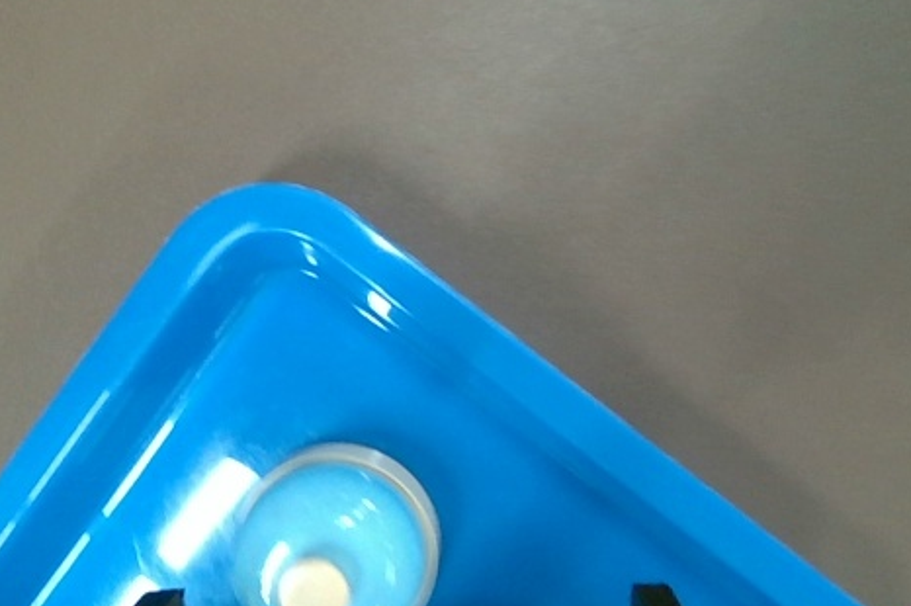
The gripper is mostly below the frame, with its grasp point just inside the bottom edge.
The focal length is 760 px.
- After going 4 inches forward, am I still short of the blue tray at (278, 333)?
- Nope
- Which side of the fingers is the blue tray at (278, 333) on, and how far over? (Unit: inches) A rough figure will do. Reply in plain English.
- About 2 inches left.
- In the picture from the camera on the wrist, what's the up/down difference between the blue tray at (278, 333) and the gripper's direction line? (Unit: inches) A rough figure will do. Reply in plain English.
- Approximately 2 inches up.
